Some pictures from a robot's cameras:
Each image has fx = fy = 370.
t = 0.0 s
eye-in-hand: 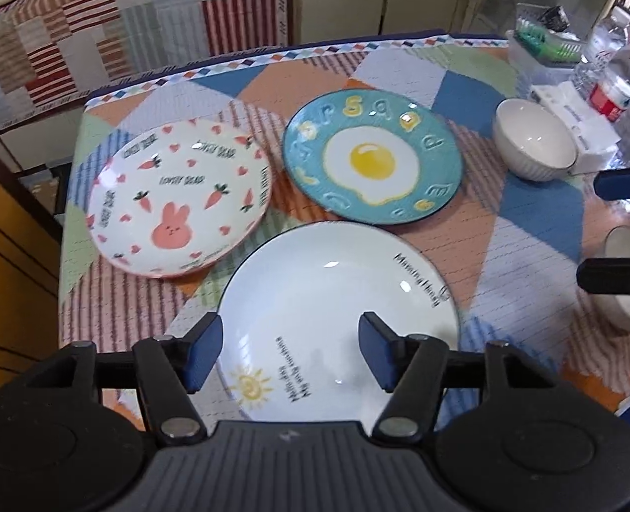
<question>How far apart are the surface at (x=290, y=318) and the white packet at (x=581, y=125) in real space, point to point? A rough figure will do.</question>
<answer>Approx. 46 centimetres</answer>
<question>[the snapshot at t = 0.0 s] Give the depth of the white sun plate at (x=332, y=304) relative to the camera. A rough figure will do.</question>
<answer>Approx. 31 centimetres</answer>
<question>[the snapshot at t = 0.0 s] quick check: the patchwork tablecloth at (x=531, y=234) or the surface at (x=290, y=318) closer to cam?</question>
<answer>The surface at (x=290, y=318)</answer>
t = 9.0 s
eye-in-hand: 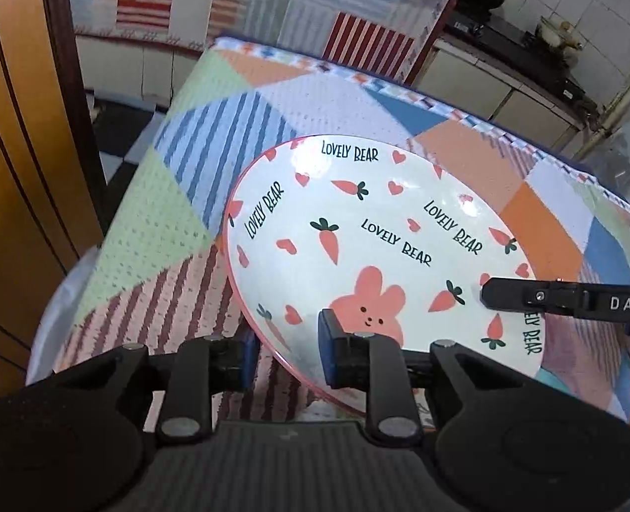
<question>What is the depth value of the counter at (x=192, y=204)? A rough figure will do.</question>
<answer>Approx. 25 centimetres</answer>
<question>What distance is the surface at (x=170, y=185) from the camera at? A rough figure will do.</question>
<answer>Approx. 25 centimetres</answer>
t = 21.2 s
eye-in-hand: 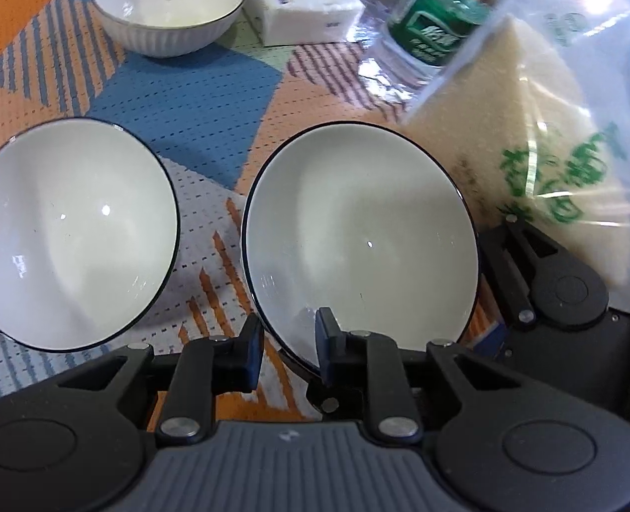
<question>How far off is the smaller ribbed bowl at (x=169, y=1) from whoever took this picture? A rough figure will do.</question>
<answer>Approx. 23 centimetres</answer>
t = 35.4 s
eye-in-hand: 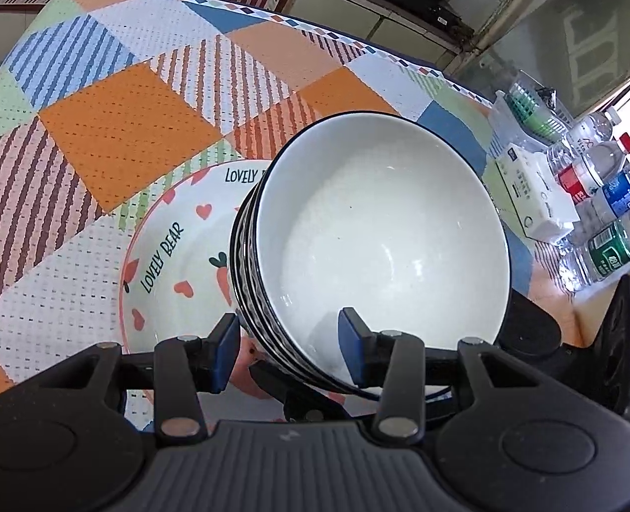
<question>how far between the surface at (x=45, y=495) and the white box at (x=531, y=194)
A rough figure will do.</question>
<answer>Approx. 55 centimetres</answer>
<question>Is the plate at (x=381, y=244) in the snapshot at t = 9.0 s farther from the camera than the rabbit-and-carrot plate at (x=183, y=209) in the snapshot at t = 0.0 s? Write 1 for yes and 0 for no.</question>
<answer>0</answer>
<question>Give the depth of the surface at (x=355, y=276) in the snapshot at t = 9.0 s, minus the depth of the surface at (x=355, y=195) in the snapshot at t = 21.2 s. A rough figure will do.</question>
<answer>3 centimetres</answer>
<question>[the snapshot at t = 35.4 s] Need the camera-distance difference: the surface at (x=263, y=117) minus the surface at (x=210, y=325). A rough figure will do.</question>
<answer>Approx. 13 centimetres</answer>
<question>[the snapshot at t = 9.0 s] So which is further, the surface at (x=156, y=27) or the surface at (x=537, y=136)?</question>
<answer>The surface at (x=537, y=136)</answer>
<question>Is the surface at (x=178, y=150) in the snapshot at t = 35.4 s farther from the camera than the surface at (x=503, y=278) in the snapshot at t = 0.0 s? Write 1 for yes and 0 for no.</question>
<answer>0</answer>
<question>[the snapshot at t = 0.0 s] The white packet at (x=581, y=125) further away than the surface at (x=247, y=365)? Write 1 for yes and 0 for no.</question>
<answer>1</answer>
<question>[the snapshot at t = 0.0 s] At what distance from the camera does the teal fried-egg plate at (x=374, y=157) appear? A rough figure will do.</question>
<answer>Approx. 40 centimetres</answer>
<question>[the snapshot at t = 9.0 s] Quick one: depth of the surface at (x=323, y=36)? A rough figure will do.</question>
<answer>Approx. 99 centimetres</answer>
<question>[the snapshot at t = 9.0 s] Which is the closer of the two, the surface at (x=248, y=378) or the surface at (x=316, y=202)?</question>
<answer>The surface at (x=248, y=378)</answer>
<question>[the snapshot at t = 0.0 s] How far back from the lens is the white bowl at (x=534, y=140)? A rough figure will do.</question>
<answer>Approx. 40 centimetres</answer>
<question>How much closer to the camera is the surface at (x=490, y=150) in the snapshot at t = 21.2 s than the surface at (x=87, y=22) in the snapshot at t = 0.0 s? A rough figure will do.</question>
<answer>63 centimetres</answer>
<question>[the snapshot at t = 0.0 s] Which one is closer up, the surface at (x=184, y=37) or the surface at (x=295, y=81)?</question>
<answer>The surface at (x=295, y=81)</answer>
